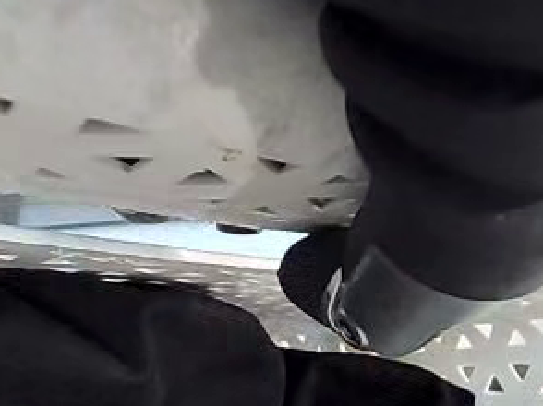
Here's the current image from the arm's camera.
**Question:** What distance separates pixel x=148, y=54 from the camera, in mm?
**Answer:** 61 mm.

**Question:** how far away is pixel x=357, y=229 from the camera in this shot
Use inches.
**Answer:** 3.4 in.

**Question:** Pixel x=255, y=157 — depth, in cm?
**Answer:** 7.7 cm.

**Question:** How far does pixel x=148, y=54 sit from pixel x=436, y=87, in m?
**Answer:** 0.030 m.

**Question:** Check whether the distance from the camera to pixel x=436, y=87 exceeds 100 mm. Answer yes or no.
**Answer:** No.

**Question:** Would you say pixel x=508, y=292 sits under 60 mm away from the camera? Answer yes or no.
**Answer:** No.

